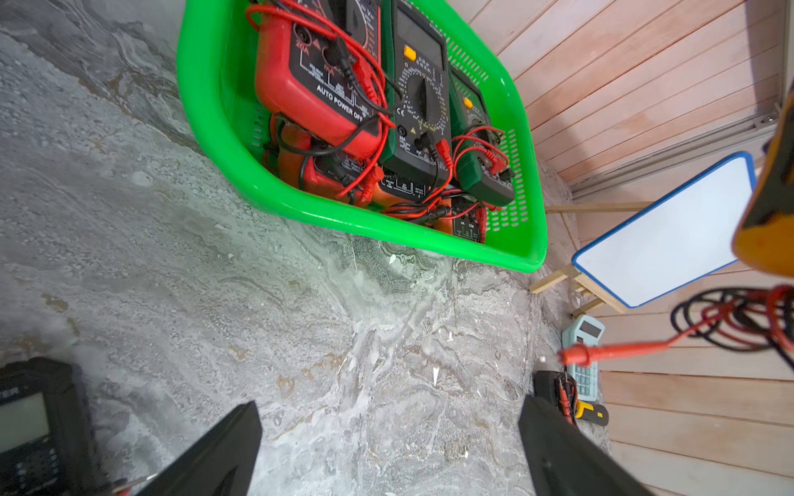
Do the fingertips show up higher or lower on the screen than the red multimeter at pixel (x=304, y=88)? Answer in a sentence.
In the photo, the fingertips appear lower than the red multimeter at pixel (x=304, y=88).
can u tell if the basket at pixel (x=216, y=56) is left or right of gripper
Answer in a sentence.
To center on the basket at pixel (x=216, y=56), the arm must translate left.
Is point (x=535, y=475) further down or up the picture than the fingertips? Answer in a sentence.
In the picture, point (x=535, y=475) appears further down.
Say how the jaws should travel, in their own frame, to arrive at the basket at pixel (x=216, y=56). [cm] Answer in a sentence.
In the gripper's frame, the offset from the fingertips to the basket at pixel (x=216, y=56) is 8.6 centimetres to the left, 10.8 centimetres up and 10.2 centimetres forward.
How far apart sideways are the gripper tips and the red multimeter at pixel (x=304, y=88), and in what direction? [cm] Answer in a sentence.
To be in line with the red multimeter at pixel (x=304, y=88), the fingertips should slide 4.6 centimetres to the left.
